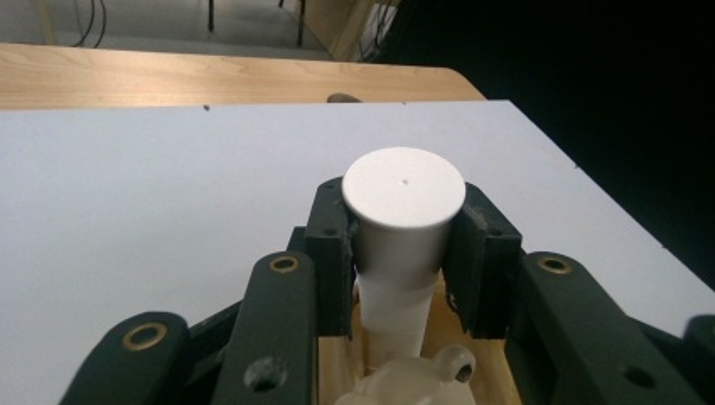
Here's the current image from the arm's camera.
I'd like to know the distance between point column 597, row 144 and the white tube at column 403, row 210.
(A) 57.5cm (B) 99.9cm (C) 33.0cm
B
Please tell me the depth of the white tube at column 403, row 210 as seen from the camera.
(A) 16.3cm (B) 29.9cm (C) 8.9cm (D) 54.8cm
C
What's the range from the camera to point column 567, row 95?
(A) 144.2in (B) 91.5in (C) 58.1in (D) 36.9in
D
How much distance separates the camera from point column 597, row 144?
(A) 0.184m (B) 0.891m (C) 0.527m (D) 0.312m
B
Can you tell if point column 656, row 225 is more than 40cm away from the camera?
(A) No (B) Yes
B
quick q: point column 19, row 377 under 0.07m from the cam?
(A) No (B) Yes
A
